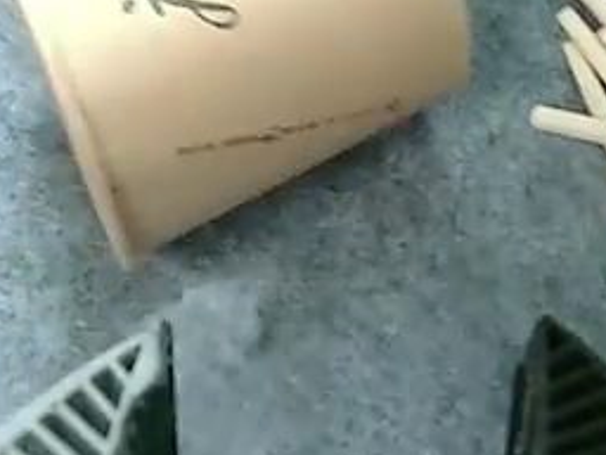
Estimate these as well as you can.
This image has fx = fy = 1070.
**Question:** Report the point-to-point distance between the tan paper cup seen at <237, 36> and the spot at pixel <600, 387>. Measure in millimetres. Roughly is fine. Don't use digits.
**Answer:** Ninety-four millimetres

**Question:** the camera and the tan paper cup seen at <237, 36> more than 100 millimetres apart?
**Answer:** Yes

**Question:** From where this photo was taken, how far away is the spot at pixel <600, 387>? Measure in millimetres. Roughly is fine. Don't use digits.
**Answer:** One hundred fourteen millimetres

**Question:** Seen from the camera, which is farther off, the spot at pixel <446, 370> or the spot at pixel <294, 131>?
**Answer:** The spot at pixel <446, 370>

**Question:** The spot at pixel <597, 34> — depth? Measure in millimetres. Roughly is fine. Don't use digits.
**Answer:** Two hundred forty-seven millimetres

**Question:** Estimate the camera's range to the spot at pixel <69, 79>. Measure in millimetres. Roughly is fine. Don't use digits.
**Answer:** One hundred seventy-two millimetres

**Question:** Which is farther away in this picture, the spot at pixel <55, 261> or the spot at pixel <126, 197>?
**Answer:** The spot at pixel <55, 261>

